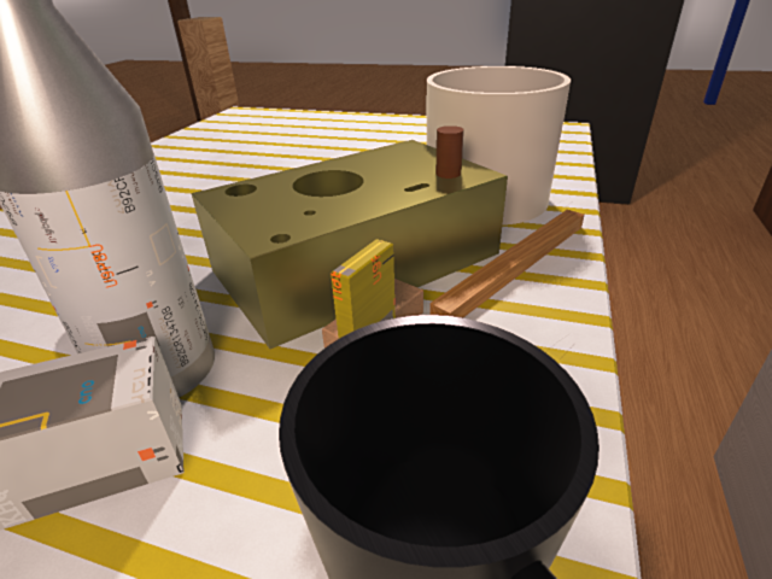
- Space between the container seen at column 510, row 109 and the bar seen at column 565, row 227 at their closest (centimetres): 2.2
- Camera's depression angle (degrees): 34
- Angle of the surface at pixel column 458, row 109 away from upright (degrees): 0
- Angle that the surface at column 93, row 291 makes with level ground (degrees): 90
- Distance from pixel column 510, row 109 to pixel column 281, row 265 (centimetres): 21.2
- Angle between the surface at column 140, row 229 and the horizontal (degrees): 90
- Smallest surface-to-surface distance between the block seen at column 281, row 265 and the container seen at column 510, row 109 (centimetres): 0.8
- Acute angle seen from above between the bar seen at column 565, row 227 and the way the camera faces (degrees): 45
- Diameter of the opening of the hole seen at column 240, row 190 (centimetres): 2.2
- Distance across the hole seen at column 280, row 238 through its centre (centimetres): 1.1
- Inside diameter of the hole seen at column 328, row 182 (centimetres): 4.9
